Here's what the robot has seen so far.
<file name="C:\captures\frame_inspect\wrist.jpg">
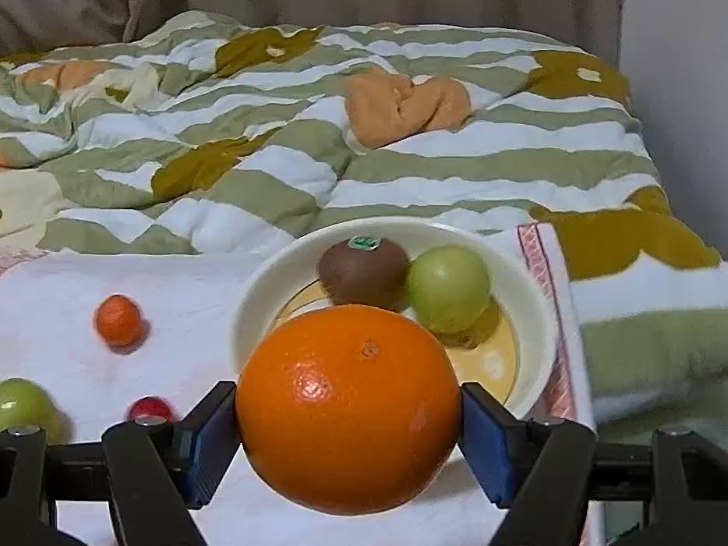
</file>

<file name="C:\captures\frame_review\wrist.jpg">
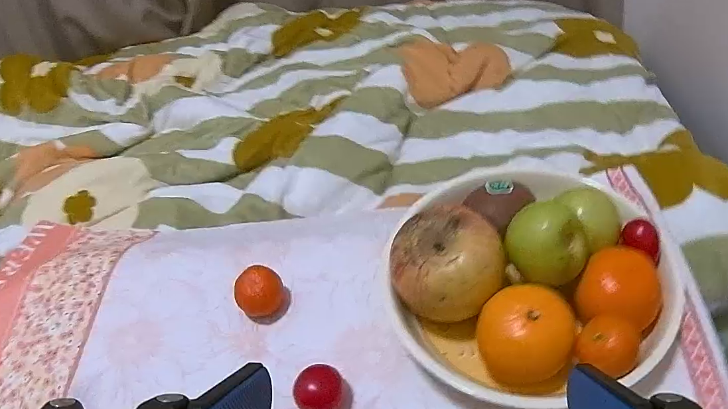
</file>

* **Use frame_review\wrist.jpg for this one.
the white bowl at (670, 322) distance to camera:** 27cm.
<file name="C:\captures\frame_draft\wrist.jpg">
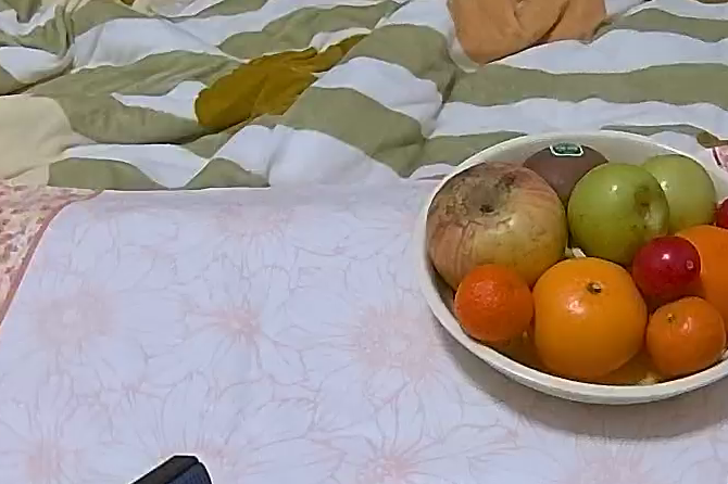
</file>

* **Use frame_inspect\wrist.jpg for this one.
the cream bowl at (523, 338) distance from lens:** 35cm.
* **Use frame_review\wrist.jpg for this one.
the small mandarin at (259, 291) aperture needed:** 4cm.
